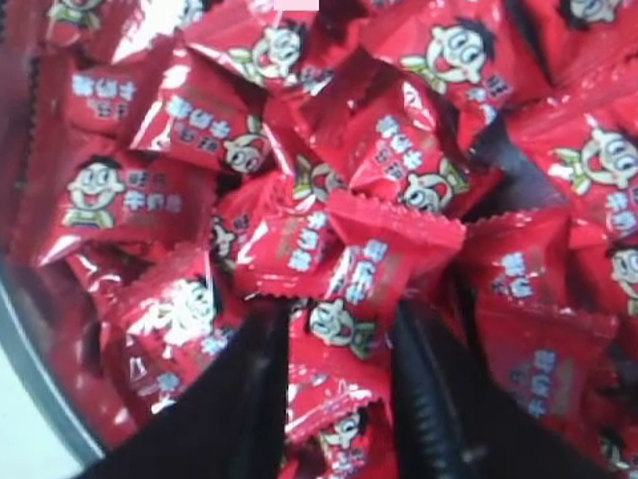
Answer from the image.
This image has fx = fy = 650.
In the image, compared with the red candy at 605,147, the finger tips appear lower.
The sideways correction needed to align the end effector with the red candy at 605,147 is 5.1 cm right.
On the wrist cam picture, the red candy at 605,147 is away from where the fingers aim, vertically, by 3.2 cm up.
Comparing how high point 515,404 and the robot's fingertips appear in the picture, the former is lower.
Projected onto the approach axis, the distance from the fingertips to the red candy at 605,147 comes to 1.9 cm.
